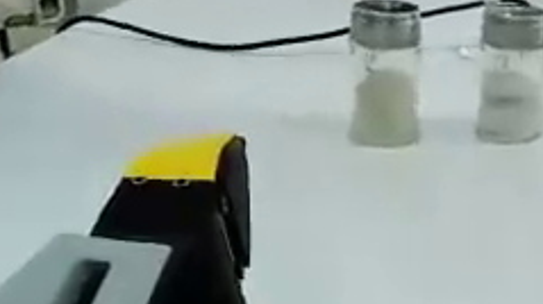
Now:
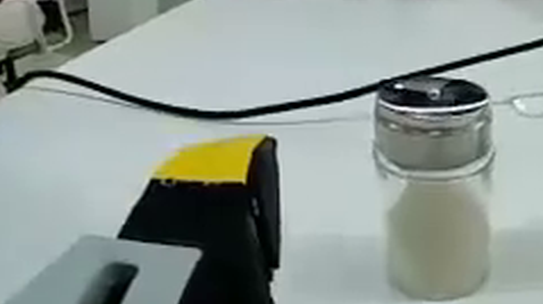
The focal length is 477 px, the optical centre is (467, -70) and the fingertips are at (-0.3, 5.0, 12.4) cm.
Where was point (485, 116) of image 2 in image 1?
[421, 42]
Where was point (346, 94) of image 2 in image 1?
[330, 33]
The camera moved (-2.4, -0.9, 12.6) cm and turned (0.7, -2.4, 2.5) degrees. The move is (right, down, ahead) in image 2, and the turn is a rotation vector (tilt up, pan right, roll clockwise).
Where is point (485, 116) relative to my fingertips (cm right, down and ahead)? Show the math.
Same point in image 1: (421, 42)
Lens distortion: too large to triangulate
Estimated depth ≈ 16.1 cm
Right of the camera ≈ 0.6 cm
Down from the camera ≈ 6.7 cm
Offset = (right, down, depth) - fingertips = (0.6, 6.7, 16.1) - (-0.3, 5.0, 12.4) = (0.9, 1.7, 3.7) cm
If I closed now, would that point be between the fingertips? no
